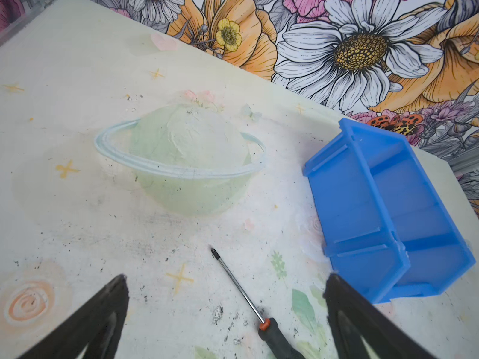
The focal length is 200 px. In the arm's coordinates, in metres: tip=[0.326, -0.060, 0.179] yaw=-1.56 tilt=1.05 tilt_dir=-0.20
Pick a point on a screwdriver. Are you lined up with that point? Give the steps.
Screwdriver: at (271, 335)
Spot straight below the gripper: (175, 299)
Gap right in the image: about 0.110 m
Gap up in the image: about -0.033 m
Image right, in the arm's axes = (cos(yaw), sin(yaw)) = (cos(-1.56), sin(-1.56)) = (0.011, -1.000)
Image up, in the arm's axes = (-sin(yaw), cos(yaw)) = (1.000, 0.011)
Move = gap right * image right + gap up * image up = 0.110 * (0.011, -1.000) + (-0.033) * (1.000, 0.011) = (-0.032, -0.110) m
Target = tip + move = (0.326, -0.060) + (-0.032, -0.110) = (0.294, -0.170) m
Length of the move = sqrt((-0.032)^2 + (-0.110)^2) = 0.115 m
Lined up (within 0.02 m)? 0.115 >= 0.02, so no
